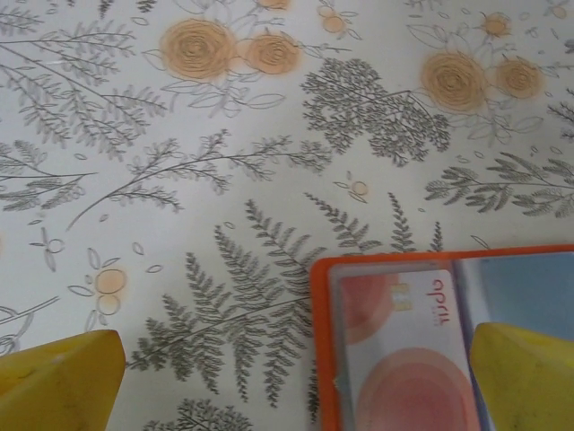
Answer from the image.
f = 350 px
How much depth separates pixel (18, 321) from pixel (464, 127)? [inches] Number only.
1.9
Is distance camera to pixel (457, 43) smaller than 17 inches? True or false?
True
Depth of pixel (422, 170) from the viewer? [inches] Number only.
7.3
What depth would a depth sensor at the camera report for pixel (529, 228)? [inches] Number only.
7.2
What's the z-distance of pixel (529, 146) from the camera? [inches] Number only.
7.7
